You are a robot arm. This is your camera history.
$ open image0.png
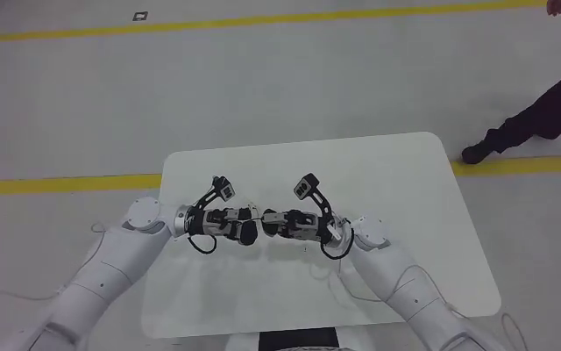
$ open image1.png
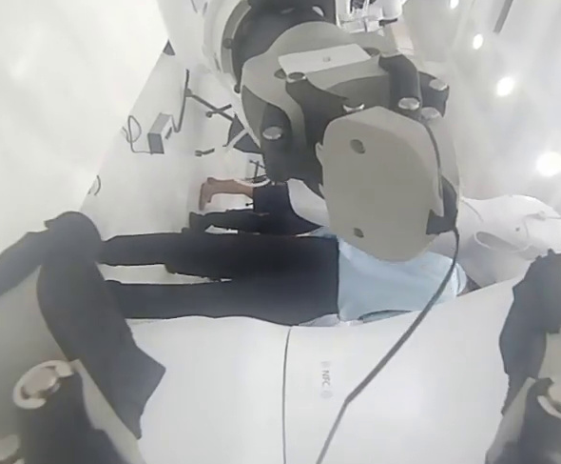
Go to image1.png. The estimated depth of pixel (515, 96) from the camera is 211.9 inches.
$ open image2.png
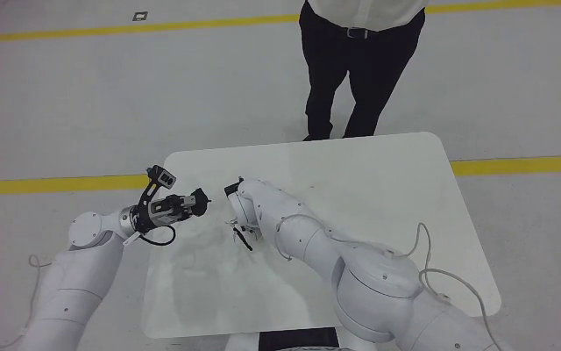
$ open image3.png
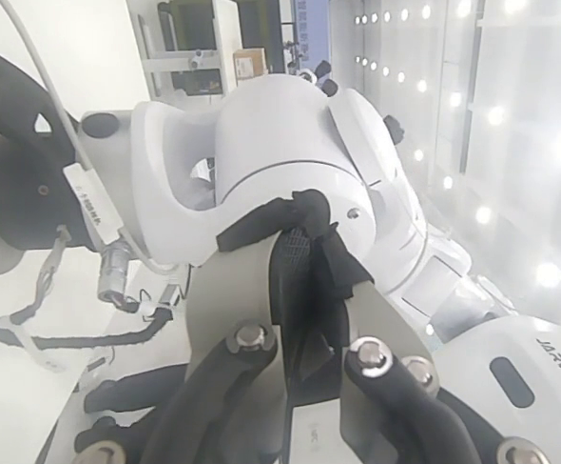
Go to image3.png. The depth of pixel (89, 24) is 24.9 inches.
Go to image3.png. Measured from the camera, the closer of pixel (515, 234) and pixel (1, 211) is pixel (1, 211).
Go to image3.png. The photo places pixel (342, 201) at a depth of 7.2 inches.
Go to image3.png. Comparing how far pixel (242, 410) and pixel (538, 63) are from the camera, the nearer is pixel (242, 410).
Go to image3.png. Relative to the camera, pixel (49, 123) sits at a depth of 7.1 inches.
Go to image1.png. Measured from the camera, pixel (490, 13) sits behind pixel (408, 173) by 221.1 inches.
